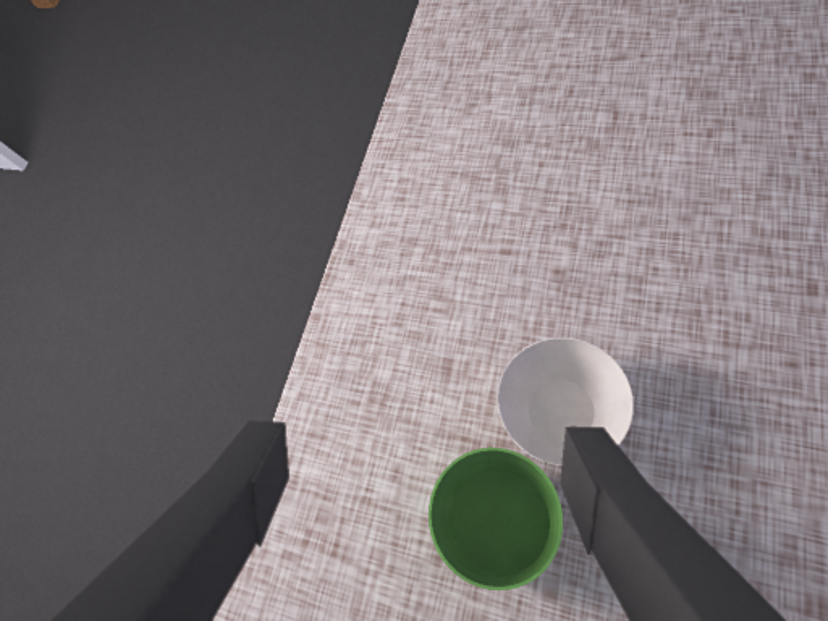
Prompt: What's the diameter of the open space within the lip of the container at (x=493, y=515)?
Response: 107 millimetres

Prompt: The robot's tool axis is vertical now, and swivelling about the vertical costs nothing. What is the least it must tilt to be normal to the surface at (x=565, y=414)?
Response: 0°

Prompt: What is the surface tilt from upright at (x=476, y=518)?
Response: 90°

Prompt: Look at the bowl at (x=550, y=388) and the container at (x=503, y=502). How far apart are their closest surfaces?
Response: 8 millimetres

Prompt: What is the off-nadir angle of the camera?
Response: 27°

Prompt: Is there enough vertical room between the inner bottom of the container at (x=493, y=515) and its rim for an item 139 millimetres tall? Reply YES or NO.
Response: NO

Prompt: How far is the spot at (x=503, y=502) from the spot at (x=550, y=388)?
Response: 125 millimetres

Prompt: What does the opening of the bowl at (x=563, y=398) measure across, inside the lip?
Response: 123 millimetres

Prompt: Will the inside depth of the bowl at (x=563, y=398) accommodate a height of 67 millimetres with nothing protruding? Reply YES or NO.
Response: NO

